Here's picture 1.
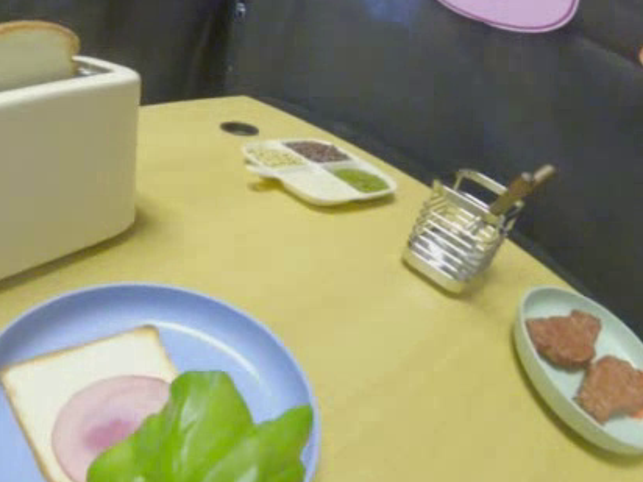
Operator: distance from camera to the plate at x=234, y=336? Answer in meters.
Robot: 0.322
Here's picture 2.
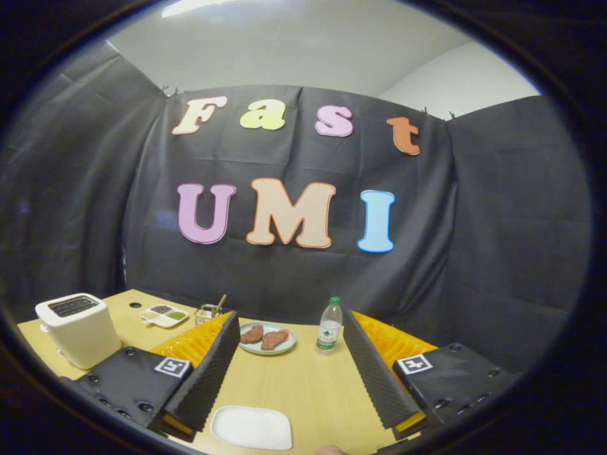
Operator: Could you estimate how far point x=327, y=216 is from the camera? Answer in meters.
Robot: 0.857
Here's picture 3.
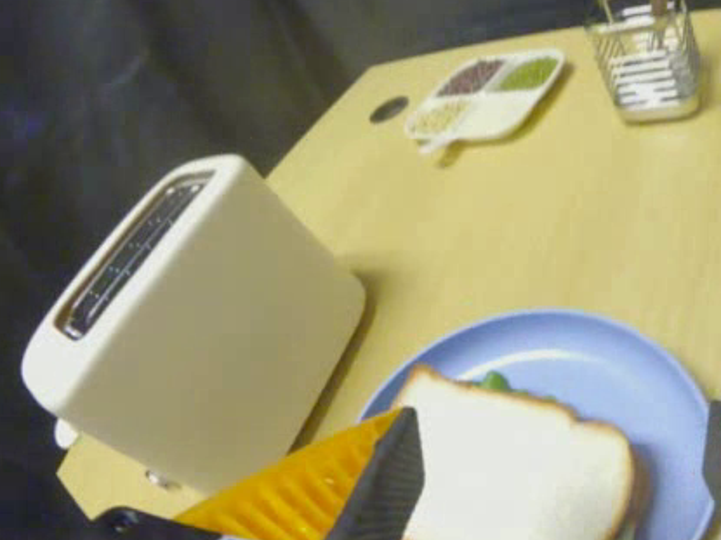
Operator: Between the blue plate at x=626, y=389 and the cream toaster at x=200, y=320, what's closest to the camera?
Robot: blue plate
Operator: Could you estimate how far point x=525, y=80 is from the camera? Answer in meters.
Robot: 0.540
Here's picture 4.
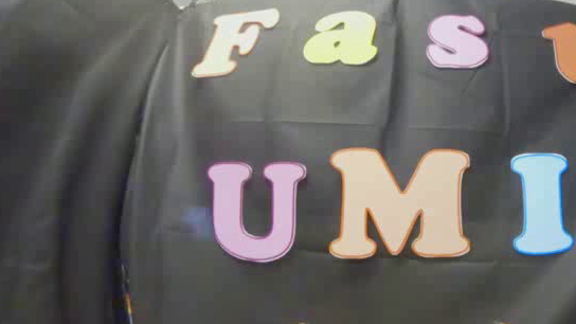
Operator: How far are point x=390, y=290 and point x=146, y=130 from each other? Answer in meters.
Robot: 0.967
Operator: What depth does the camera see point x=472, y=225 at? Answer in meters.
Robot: 0.747
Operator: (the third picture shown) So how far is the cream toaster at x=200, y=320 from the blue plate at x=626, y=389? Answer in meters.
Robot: 0.247
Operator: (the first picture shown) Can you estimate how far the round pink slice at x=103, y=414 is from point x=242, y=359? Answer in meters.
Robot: 0.104
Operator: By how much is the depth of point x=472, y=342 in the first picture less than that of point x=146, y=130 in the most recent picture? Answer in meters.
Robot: 0.709
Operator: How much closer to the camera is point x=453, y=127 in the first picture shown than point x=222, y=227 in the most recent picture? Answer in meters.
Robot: 0.218
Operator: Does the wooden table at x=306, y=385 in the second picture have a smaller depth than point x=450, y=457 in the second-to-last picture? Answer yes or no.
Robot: no
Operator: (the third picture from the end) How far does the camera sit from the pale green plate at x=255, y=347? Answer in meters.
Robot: 0.521
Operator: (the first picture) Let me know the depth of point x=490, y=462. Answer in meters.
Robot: 0.323
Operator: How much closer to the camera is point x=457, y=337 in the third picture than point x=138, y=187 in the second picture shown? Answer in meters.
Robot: 0.479
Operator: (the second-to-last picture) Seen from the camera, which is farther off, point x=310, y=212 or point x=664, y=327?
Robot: point x=310, y=212
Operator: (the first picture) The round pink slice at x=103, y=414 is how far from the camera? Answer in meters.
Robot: 0.236
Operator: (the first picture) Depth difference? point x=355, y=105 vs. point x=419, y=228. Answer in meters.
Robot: 0.357
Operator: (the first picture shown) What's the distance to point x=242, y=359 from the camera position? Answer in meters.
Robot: 0.316
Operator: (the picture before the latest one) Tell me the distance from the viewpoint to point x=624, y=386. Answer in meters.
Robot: 0.262
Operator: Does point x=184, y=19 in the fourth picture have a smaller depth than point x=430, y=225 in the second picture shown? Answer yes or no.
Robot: no
